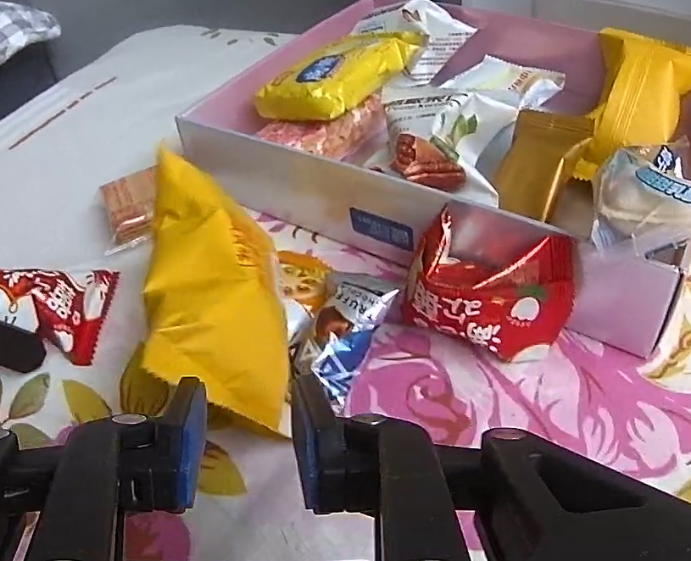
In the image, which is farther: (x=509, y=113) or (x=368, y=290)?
(x=509, y=113)

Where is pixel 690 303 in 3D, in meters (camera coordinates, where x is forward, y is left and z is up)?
(0.248, -0.152, -0.012)

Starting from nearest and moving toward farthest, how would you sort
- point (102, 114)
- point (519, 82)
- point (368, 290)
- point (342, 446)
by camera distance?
point (342, 446) < point (368, 290) < point (519, 82) < point (102, 114)

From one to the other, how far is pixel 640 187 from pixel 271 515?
0.163m

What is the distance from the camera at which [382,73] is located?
0.331 m

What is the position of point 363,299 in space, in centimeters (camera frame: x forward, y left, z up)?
(24.2, -0.7, -0.7)

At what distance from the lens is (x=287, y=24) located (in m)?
0.886

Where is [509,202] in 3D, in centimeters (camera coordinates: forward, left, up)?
(27.7, -7.4, 3.4)

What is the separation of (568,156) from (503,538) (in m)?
0.239

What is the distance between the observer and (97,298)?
27.4cm

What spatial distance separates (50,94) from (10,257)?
21.4 centimetres

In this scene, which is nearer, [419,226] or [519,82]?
[419,226]

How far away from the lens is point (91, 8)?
0.584 metres

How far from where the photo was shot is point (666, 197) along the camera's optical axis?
0.597 feet

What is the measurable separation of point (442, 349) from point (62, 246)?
210mm

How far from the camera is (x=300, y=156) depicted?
10.80 inches

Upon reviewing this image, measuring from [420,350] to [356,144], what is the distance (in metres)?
0.138

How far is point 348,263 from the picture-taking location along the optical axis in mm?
288

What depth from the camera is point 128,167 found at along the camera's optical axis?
0.367 metres

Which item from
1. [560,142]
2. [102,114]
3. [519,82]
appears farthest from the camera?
[102,114]

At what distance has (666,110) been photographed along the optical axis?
0.282 m

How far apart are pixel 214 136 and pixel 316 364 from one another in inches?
5.47

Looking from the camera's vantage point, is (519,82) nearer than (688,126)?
No
